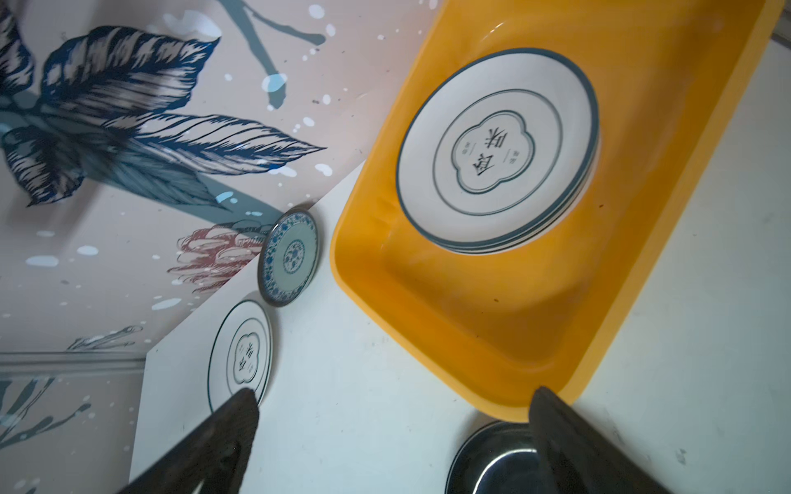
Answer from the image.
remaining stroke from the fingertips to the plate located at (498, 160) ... 18.9 cm.
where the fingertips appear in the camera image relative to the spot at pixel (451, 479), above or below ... Above.
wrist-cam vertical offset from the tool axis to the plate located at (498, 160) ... Up: 3.8 cm.
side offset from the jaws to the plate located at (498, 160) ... Right: 9.6 cm.
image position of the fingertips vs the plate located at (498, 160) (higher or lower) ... Lower.
